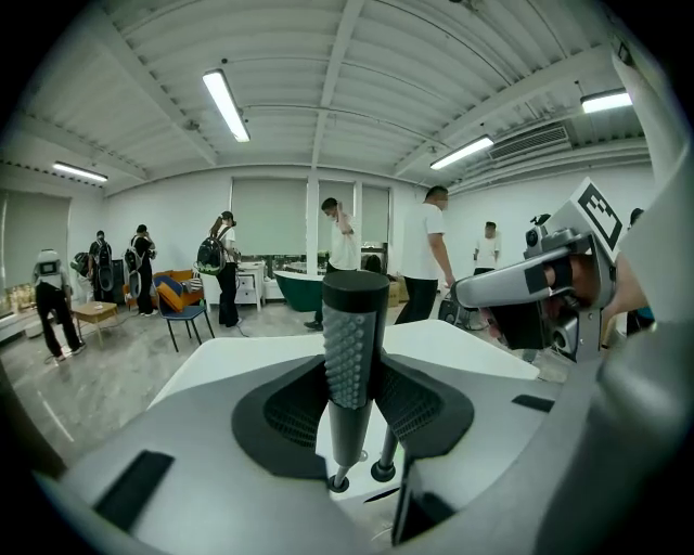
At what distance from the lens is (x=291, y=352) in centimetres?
78.9

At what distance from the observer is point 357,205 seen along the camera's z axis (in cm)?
308.8

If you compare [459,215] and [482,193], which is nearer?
[482,193]

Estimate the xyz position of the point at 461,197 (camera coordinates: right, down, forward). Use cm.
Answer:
(255.1, -179.4, 304.1)

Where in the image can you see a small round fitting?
(338, 482)

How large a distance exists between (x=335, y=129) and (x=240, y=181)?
1962 millimetres

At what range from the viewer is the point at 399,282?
302.2cm

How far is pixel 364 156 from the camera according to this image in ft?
8.438

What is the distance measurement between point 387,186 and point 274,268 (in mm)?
2898

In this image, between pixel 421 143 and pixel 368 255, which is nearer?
pixel 421 143

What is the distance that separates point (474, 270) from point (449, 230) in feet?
3.932

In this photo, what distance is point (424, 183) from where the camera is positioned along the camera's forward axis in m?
3.169

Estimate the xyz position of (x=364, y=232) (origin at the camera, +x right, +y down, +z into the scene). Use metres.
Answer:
(0.348, -0.925, 3.294)

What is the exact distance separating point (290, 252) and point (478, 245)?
379.9cm

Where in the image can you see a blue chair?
(188,311)

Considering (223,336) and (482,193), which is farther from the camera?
(482,193)

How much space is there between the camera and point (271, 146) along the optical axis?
6.911ft

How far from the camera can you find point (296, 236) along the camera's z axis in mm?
2986

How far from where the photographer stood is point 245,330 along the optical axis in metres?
1.812

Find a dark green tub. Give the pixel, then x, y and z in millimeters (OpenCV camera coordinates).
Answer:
[301,288], at (-679, 172, 2359)
